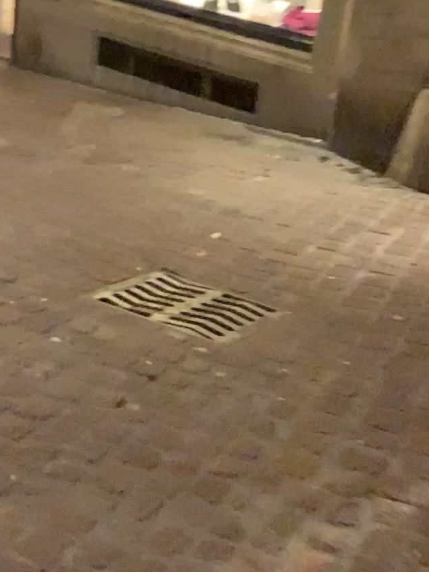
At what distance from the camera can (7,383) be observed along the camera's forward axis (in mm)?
2708

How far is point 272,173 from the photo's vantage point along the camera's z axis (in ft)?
15.5

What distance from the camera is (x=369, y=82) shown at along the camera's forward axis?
16.3 ft

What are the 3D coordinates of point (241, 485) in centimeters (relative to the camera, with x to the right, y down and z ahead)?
(6, 43, 236)

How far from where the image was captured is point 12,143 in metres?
4.88

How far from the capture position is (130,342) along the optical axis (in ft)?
9.85

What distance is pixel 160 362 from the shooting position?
2.90 metres

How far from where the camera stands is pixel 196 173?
464 cm

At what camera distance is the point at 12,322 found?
306 centimetres

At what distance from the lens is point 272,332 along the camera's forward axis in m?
3.14
